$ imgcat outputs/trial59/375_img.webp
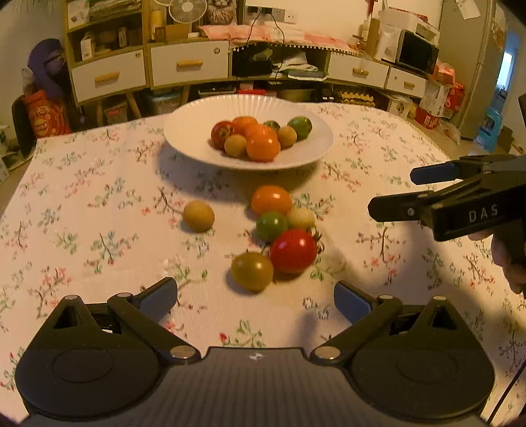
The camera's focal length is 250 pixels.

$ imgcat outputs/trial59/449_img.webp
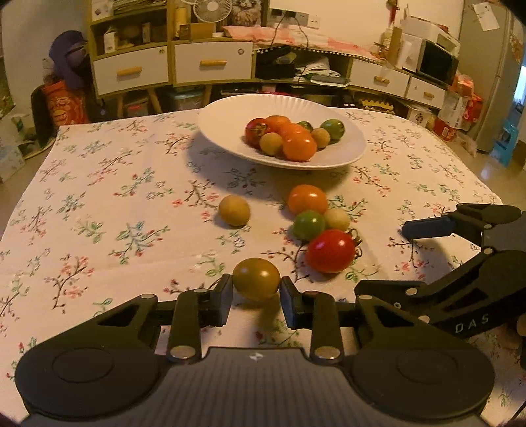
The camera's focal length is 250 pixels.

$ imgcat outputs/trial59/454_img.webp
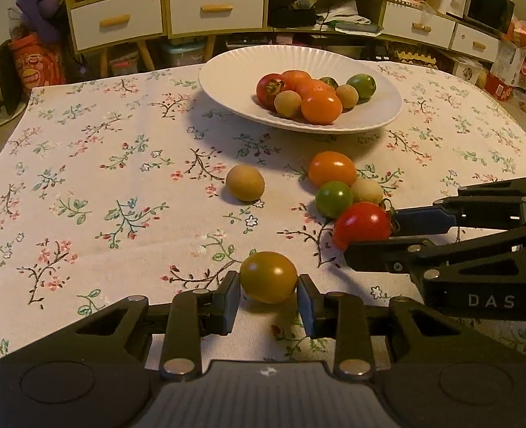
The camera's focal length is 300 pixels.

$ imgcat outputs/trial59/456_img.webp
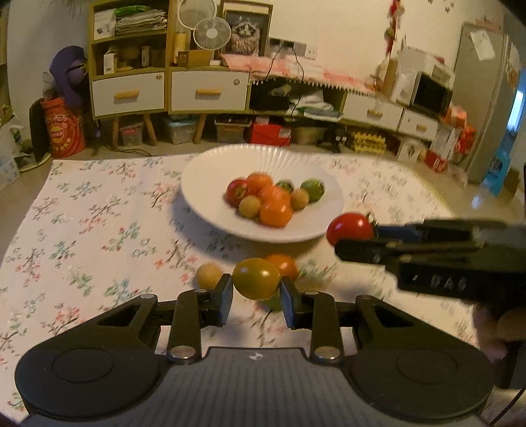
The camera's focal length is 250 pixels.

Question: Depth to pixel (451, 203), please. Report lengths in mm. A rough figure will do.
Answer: As far as I can tell, pixel (451, 203) is 1220 millimetres from the camera.

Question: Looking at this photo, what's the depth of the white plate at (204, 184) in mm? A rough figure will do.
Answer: As far as I can tell, the white plate at (204, 184) is 309 millimetres from the camera.

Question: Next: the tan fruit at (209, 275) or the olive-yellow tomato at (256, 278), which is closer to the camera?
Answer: Of the tan fruit at (209, 275) and the olive-yellow tomato at (256, 278), the lower depth value goes to the olive-yellow tomato.

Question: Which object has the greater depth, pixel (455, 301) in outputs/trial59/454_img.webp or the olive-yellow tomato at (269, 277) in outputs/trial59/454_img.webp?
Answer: Ranking pixel (455, 301) in outputs/trial59/454_img.webp and the olive-yellow tomato at (269, 277) in outputs/trial59/454_img.webp by depth, the farther comes out as the olive-yellow tomato at (269, 277) in outputs/trial59/454_img.webp.

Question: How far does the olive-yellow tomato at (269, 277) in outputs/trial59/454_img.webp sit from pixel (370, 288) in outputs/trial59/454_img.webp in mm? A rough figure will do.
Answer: The estimated distance from the olive-yellow tomato at (269, 277) in outputs/trial59/454_img.webp to pixel (370, 288) in outputs/trial59/454_img.webp is 75 millimetres.

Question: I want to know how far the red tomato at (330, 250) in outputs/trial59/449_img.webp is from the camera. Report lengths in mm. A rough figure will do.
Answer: The red tomato at (330, 250) in outputs/trial59/449_img.webp lies at roughly 173 millimetres from the camera.

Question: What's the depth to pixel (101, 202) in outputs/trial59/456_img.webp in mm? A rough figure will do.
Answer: Pixel (101, 202) in outputs/trial59/456_img.webp appears at a camera distance of 298 millimetres.

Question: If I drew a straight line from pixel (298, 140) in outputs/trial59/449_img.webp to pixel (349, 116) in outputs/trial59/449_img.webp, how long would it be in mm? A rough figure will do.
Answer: The segment joining pixel (298, 140) in outputs/trial59/449_img.webp and pixel (349, 116) in outputs/trial59/449_img.webp has a length of 265 millimetres.

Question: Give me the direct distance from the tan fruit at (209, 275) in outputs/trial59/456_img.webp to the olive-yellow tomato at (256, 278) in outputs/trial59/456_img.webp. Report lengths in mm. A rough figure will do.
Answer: Going straight from the tan fruit at (209, 275) in outputs/trial59/456_img.webp to the olive-yellow tomato at (256, 278) in outputs/trial59/456_img.webp covers 87 millimetres.

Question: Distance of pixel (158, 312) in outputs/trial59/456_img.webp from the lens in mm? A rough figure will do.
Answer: The distance from the camera to pixel (158, 312) in outputs/trial59/456_img.webp is 90 millimetres.

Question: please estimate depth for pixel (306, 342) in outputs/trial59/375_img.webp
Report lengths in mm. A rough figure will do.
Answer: The camera sees pixel (306, 342) in outputs/trial59/375_img.webp at a depth of 157 millimetres.

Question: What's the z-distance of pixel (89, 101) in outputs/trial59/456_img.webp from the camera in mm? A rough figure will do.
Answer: The z-distance from the camera to pixel (89, 101) in outputs/trial59/456_img.webp is 936 millimetres.

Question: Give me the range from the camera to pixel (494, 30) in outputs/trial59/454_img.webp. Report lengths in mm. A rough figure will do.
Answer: Pixel (494, 30) in outputs/trial59/454_img.webp has a depth from the camera of 1094 millimetres.

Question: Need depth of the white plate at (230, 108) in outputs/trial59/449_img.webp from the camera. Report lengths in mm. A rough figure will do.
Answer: From where the picture was taken, the white plate at (230, 108) in outputs/trial59/449_img.webp is about 318 millimetres away.

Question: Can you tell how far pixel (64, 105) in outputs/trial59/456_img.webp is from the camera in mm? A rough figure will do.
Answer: The distance from the camera to pixel (64, 105) in outputs/trial59/456_img.webp is 842 millimetres.

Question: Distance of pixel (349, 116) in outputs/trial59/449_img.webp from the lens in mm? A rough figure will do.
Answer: The camera is separated from pixel (349, 116) in outputs/trial59/449_img.webp by 424 millimetres.

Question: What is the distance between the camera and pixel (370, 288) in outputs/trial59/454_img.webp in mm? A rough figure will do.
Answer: The estimated depth of pixel (370, 288) in outputs/trial59/454_img.webp from the camera is 178 millimetres.

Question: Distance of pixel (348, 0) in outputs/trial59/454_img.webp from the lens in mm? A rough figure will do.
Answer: Pixel (348, 0) in outputs/trial59/454_img.webp lies at roughly 1037 millimetres from the camera.

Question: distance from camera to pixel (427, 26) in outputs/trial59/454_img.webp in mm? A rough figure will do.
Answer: The image puts pixel (427, 26) in outputs/trial59/454_img.webp at a depth of 1085 millimetres.

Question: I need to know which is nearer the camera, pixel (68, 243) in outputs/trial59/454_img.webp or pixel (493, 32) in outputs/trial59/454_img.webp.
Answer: Between pixel (68, 243) in outputs/trial59/454_img.webp and pixel (493, 32) in outputs/trial59/454_img.webp, the one that comes first in depth is pixel (68, 243) in outputs/trial59/454_img.webp.

